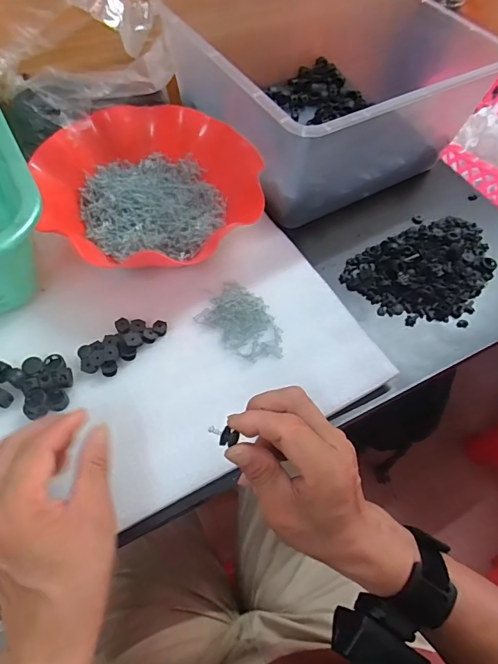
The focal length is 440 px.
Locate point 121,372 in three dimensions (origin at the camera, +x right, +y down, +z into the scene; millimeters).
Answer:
(-112, 35, 386)

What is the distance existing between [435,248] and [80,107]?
1.289 feet

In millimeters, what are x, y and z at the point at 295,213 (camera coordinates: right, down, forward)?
(50, -129, 480)

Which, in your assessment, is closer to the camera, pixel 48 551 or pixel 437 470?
pixel 48 551

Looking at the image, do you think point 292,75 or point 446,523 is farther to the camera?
point 446,523

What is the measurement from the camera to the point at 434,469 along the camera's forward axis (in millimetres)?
1125

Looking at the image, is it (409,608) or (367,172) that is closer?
(409,608)

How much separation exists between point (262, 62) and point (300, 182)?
1.161 ft

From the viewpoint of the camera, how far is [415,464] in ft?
3.719

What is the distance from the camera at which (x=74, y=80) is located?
440 millimetres

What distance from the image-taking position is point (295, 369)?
0.393 metres

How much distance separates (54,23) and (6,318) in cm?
31.4

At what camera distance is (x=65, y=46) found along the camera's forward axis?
1.713 feet

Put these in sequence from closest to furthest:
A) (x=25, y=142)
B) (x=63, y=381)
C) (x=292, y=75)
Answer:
(x=63, y=381) → (x=25, y=142) → (x=292, y=75)

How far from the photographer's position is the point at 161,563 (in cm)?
48.1

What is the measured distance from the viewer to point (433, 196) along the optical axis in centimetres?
55.4

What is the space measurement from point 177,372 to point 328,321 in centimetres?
15.1

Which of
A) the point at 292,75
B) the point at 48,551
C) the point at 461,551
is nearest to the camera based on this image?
the point at 48,551

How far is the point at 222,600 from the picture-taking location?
1.572 ft

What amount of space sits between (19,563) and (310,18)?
71.1 centimetres

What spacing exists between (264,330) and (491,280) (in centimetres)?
25.5

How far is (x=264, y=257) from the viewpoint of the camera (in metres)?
0.458

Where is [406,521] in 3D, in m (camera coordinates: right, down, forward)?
(0.385, 0.461, 1.068)
